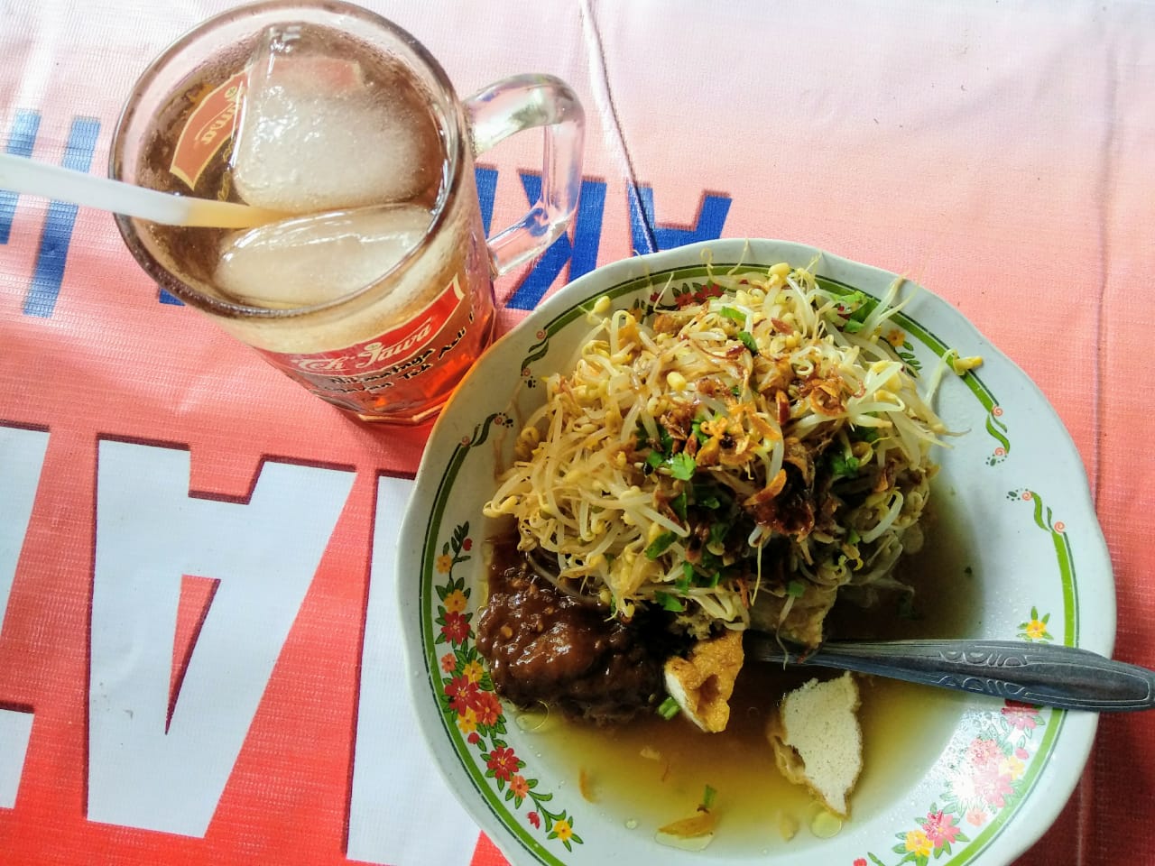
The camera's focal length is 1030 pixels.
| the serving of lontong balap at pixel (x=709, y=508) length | 15.3 centimeters |
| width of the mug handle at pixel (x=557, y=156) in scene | 2.8 centimeters |
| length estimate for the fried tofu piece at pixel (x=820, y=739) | 4.0 centimeters |
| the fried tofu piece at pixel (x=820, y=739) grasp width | 2.8 centimeters |
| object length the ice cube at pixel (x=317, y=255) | 5.4 centimeters |
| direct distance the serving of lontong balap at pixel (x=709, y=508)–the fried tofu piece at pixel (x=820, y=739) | 9.0 centimeters |
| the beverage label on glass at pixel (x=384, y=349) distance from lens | 26.0 centimeters |
